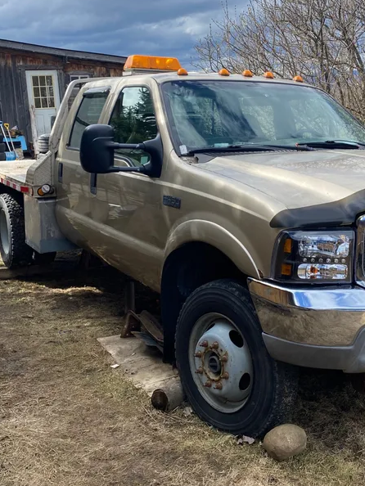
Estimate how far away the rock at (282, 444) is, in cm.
301.8
